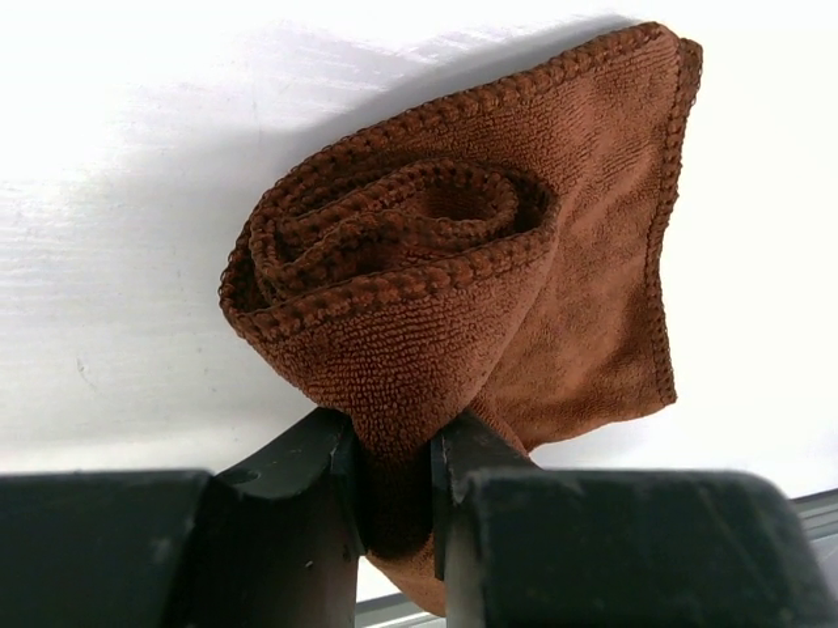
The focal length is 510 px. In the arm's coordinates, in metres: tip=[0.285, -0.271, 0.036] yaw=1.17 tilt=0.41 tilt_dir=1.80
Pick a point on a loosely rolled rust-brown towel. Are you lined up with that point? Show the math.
Loosely rolled rust-brown towel: at (432, 262)
Going straight down, the gripper lands at: (381, 332)
Error right in the image: about -0.002 m
Error up in the image: about 0.056 m
Image right, in the arm's axes = (cos(yaw), sin(yaw)) = (cos(1.17), sin(1.17)) = (0.390, 0.921)
Image up, in the arm's axes = (-sin(yaw), cos(yaw)) = (-0.921, 0.390)
Move = error right * image right + error up * image up = -0.002 * (0.390, 0.921) + 0.056 * (-0.921, 0.390) = (-0.052, 0.020) m
New position = tip + move = (0.285, -0.271) + (-0.052, 0.020) = (0.233, -0.251) m
Length of the move = sqrt((-0.052)^2 + 0.020^2) = 0.056 m
Lined up (within 0.02 m)? 0.056 >= 0.02, so no
